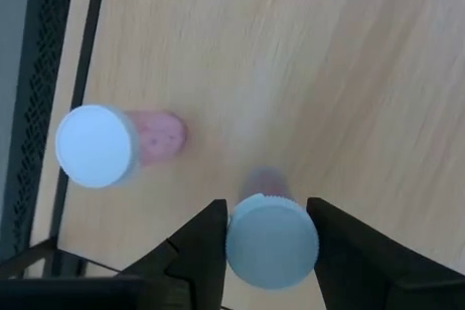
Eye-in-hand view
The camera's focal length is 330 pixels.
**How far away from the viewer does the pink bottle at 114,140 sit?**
The camera is 9.8 centimeters from the pink bottle at 114,140.

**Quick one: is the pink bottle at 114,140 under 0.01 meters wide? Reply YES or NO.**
NO

